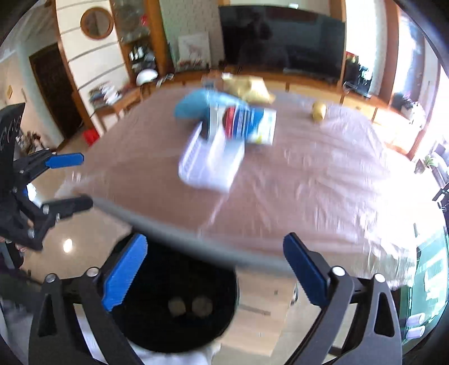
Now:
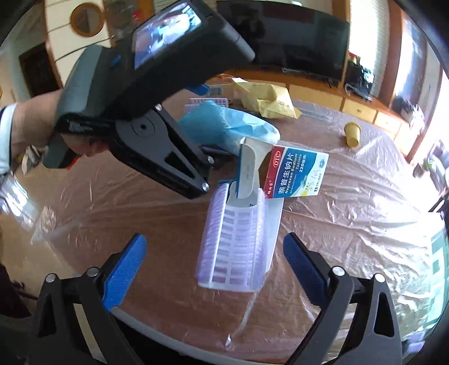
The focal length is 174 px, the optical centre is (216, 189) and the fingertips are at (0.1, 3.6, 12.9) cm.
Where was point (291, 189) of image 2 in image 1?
[246, 135]
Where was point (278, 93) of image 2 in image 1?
[254, 82]
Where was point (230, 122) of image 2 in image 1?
[210, 99]
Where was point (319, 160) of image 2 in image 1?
[267, 116]
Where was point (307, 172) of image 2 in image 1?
[258, 124]
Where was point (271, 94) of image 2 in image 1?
[249, 83]
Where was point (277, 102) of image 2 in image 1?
[254, 88]
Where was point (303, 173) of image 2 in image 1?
[254, 124]
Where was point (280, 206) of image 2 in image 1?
[240, 146]
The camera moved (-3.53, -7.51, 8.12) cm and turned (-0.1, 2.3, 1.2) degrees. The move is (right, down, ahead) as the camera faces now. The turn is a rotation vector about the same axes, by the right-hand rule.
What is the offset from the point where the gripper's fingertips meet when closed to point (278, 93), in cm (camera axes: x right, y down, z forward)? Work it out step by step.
In image 1: (254, 82)
Lens distortion: too large to triangulate
Depth ≈ 23.3 cm
Right of the camera ≈ 9.8 cm
Down from the camera ≈ -15.3 cm
From the fingertips = (right, down, depth) − fingertips = (9.8, -15.3, 23.3) − (0.1, 3.6, 12.9) = (9.7, -18.9, 10.4) cm
Between the fingers? no
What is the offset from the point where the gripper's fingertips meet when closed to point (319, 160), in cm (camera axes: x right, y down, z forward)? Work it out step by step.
In image 1: (267, 116)
Lens distortion: too large to triangulate
Depth ≈ 13.6 cm
Right of the camera ≈ 9.3 cm
Down from the camera ≈ -2.6 cm
From the fingertips = (right, down, depth) − fingertips = (9.3, -2.6, 13.6) − (0.1, 3.6, 12.9) = (9.2, -6.2, 0.7) cm
Between the fingers? no
